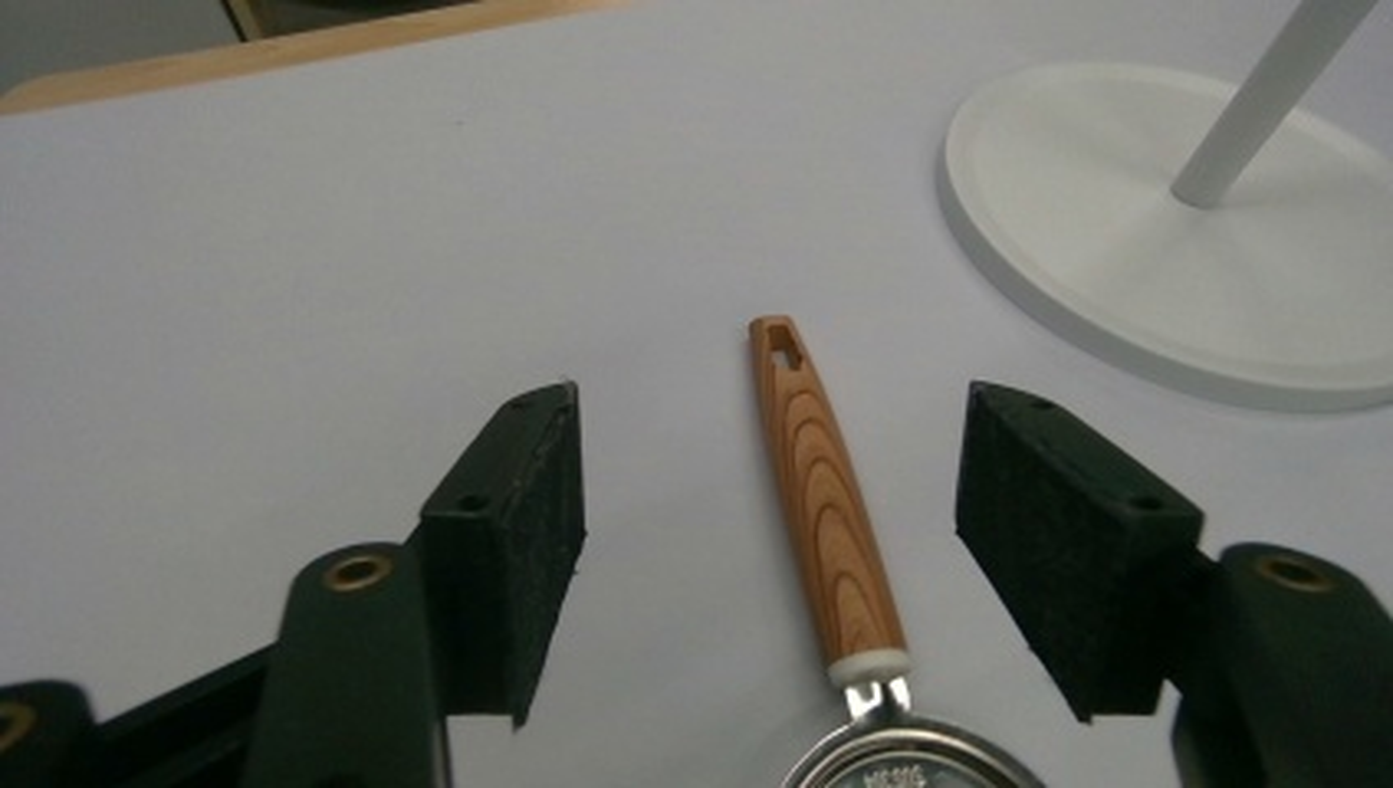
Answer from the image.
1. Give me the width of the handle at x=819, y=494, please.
2.1 cm
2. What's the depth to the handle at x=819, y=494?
19.4 cm
